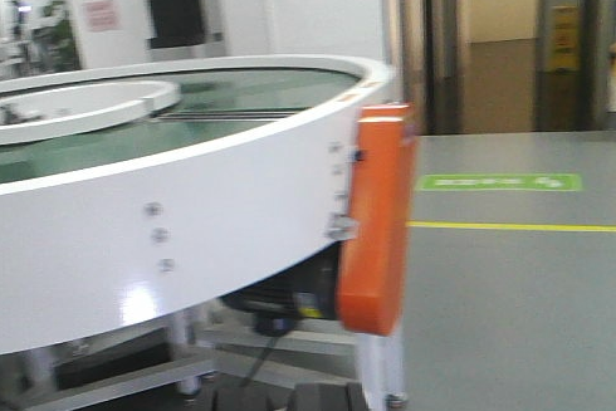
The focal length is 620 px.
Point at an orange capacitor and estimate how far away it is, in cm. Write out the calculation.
Location: (374, 257)
Edges: (366, 332), (387, 104)
Size in the image = √((387 - 366)² + (332 - 104)²) = 229 px
Physical size ≈ 42.0 cm
Depth = focal length · physical size / size in the image = 620 · 42.0 / 229 = 113.7 cm
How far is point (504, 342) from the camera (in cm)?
180.9
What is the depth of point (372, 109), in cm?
115.2
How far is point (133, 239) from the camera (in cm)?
87.3
